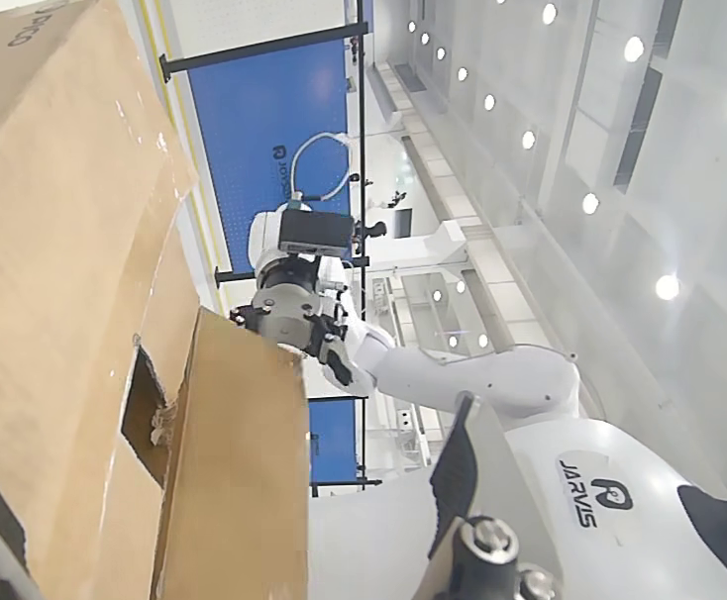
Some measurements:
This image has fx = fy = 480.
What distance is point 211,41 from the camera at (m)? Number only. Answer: 2.74
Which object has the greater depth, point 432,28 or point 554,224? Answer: point 432,28
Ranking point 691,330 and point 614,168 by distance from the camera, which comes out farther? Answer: point 614,168
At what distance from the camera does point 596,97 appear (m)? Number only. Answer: 5.80
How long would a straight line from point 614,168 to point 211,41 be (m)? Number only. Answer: 4.47
